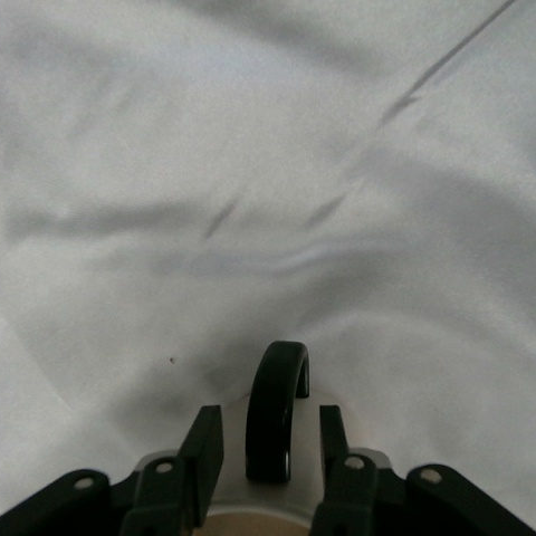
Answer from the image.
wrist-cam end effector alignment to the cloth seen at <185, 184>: 41 millimetres to the left, 94 millimetres up.
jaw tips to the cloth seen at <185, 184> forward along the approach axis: 50 millimetres.
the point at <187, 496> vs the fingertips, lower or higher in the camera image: Lower.
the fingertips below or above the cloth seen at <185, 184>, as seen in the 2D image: Below.
